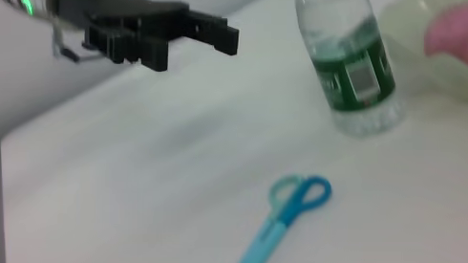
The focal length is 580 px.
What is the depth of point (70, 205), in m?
0.585
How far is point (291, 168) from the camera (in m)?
0.489
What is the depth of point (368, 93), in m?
0.461
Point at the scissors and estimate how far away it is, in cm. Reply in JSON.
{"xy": [287, 208], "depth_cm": 43.4}
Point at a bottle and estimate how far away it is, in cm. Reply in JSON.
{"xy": [336, 20], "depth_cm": 44.0}
